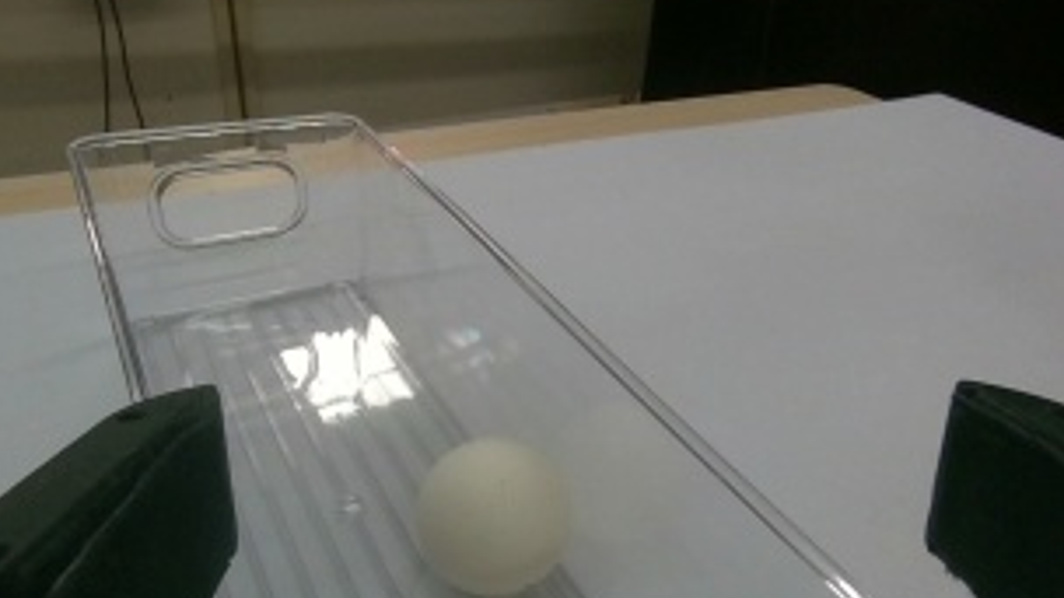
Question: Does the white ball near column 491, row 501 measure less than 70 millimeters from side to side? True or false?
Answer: True.

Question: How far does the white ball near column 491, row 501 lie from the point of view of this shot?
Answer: 185 millimeters.

